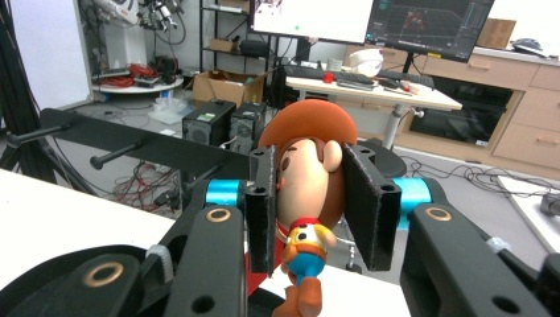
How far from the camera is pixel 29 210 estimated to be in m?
0.389

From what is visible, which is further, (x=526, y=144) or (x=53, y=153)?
(x=526, y=144)

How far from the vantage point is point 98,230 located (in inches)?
15.42

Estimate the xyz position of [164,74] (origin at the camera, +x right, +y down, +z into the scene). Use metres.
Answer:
(-1.124, -0.809, 2.777)

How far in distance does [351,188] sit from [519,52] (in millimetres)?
2742

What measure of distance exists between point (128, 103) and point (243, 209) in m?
2.814

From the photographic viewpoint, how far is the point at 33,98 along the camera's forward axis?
1060 mm

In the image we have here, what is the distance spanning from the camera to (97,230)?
0.391 metres

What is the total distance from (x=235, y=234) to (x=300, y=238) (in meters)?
0.027

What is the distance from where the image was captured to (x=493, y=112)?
86.17 inches

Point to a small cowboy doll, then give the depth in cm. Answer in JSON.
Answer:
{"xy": [307, 178], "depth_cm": 9.3}

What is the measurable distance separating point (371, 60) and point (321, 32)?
12.17 inches

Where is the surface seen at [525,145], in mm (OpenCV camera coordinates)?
(1867, -92, 2174)

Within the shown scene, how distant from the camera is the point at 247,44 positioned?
110.53 inches

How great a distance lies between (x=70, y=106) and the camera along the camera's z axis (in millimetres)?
2041

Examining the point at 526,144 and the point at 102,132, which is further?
the point at 526,144

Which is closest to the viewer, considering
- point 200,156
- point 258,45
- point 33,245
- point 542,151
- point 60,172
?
point 200,156

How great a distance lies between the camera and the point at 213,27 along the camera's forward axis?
3093mm
